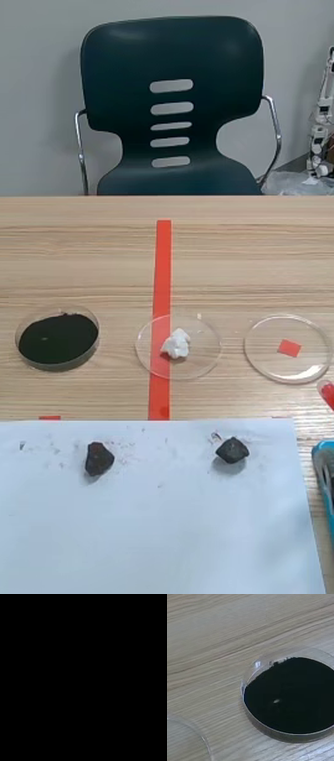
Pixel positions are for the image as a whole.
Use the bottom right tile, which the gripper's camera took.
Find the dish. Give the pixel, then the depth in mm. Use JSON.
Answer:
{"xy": [189, 760], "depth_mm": 252}

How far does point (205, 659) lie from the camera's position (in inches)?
12.49

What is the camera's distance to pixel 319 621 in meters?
0.341

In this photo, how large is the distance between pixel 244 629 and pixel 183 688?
87 millimetres

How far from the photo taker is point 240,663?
1.024 ft

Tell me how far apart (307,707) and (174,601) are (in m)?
0.190

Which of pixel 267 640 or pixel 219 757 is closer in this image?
pixel 219 757

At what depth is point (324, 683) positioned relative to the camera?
0.953ft

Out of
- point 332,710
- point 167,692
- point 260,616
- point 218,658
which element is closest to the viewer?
point 332,710

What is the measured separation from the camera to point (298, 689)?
288mm

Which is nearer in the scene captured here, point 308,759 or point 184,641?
point 308,759

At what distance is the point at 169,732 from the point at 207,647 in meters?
0.096

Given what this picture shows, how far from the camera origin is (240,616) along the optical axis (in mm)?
350

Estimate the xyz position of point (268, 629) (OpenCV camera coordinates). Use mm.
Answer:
(16, -44, 337)

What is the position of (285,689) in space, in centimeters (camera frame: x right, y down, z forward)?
(2.9, 1.1, 28.9)

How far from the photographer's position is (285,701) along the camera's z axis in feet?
0.922

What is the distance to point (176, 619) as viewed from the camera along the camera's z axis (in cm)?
35.3

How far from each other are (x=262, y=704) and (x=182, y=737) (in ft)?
0.231
